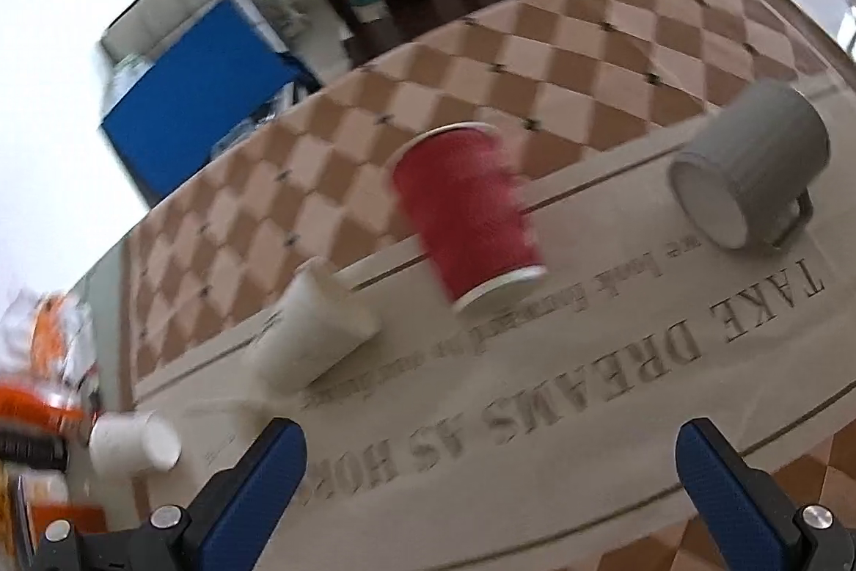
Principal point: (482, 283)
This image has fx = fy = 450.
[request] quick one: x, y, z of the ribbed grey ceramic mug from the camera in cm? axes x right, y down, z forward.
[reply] [15.4, -6.7, 23.9]
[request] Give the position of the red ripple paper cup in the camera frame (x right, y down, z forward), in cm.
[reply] [-2.2, -6.9, 28.6]
